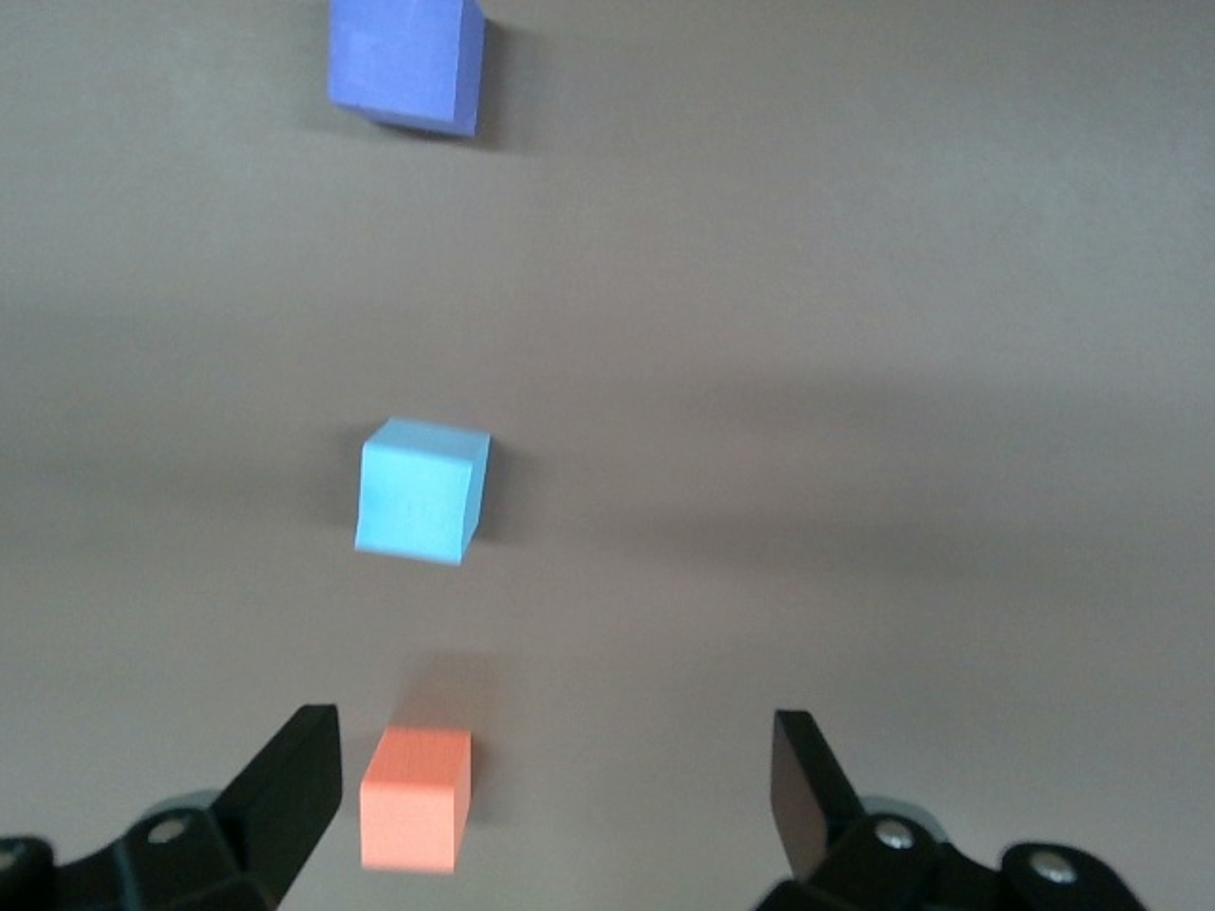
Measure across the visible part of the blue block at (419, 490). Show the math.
Actual size: about 8.2 cm
Edges: (409, 556), (430, 423)
Size in pixels = sqrt((430 - 409)^2 + (556 - 423)^2) = 135 px
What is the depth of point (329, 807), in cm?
14.6
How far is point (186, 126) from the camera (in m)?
0.396
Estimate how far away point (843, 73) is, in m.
0.394
